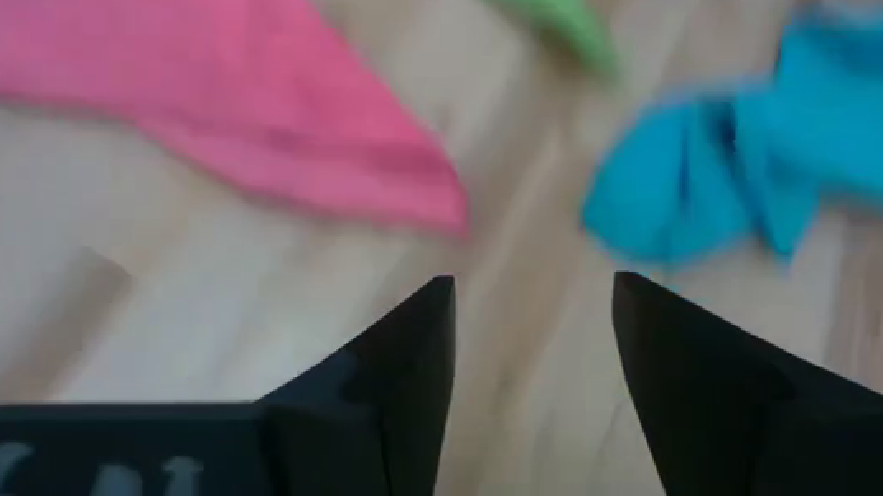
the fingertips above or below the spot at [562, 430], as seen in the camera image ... Above.
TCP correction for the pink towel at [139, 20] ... 20.2 centimeters to the left and 5.1 centimeters up.
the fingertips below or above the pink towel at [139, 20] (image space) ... Below.
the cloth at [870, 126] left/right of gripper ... Right.
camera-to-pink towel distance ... 29.4 centimeters.
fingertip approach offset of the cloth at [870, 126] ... 22.5 centimeters.
